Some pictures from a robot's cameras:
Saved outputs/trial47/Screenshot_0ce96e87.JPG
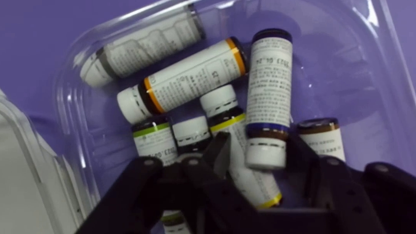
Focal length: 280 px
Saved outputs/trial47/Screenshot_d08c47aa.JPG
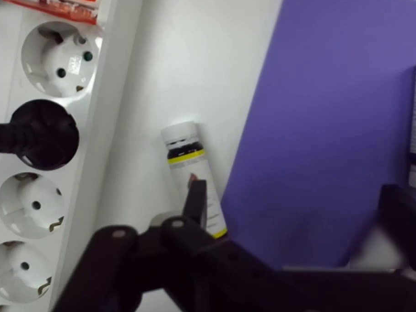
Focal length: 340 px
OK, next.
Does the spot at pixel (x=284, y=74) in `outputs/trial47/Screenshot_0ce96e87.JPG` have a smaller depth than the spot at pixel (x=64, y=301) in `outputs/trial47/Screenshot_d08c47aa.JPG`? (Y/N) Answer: N
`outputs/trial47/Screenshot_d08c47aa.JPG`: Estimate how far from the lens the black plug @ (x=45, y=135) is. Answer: 7 in
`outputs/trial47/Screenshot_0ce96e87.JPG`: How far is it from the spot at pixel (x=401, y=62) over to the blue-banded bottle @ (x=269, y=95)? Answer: 4 in
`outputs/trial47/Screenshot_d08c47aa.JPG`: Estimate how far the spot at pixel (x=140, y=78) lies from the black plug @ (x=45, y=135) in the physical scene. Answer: 3 in
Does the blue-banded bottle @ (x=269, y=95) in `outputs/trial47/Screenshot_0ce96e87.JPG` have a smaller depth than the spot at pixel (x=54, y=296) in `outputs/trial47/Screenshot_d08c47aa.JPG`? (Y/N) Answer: Y
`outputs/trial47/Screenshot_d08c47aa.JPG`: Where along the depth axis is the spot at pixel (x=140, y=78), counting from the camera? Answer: 9 in
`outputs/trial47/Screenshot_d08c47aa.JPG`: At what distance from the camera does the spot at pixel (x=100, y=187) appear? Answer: 9 in
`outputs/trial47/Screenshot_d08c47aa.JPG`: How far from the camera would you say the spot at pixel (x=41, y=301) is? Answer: 8 in
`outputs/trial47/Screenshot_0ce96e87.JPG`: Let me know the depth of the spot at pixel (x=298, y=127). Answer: 6 in
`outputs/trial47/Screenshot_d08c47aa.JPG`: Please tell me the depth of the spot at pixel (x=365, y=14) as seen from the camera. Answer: 8 in
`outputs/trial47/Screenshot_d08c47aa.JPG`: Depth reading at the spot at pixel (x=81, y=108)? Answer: 8 in
